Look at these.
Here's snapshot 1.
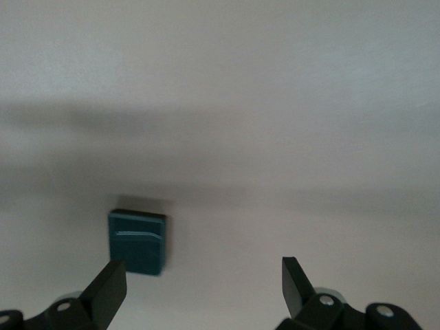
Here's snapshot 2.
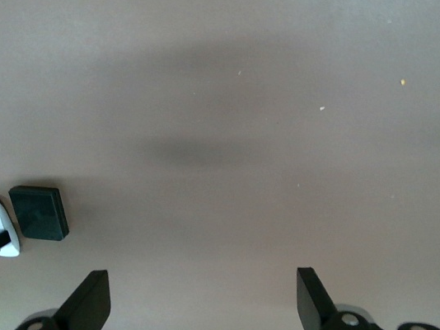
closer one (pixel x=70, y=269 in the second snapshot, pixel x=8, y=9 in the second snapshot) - pixel x=8, y=9 in the second snapshot
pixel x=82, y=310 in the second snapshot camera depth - 0.122 metres
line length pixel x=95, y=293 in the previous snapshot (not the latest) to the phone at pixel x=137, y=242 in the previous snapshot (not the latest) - 0.229 metres
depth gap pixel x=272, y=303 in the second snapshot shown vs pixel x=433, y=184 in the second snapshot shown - 0.121 metres
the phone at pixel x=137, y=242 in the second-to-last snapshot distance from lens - 0.334 metres
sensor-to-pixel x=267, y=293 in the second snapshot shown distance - 0.475 metres
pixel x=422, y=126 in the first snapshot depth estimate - 0.279 metres
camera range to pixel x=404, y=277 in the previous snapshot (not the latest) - 0.325 metres
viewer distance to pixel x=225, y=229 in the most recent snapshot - 0.443 metres
